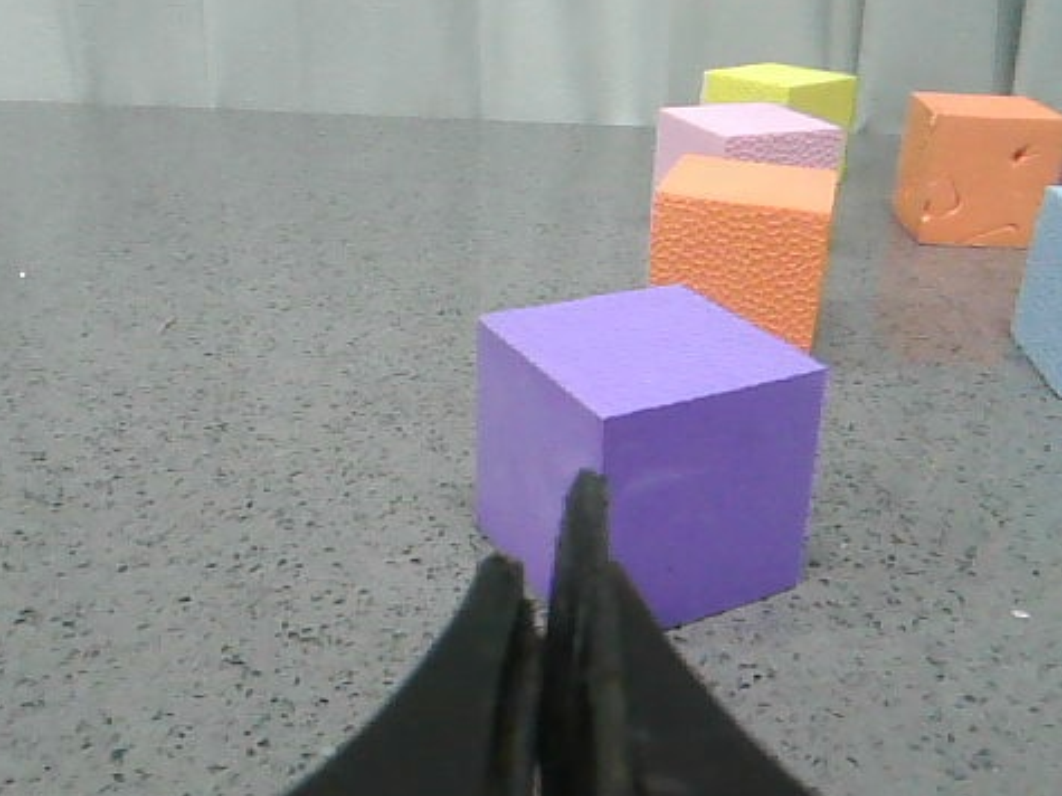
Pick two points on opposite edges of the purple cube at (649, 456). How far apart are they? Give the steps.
Physical size ≈ 8.2 cm
Endpoints: (477, 453), (817, 459)
Size in the image = sqrt((817 - 477)^2 + (459 - 453)^2) = 340 px
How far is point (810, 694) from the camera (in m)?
0.236
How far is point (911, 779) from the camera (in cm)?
21.5
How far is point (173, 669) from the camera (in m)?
0.235
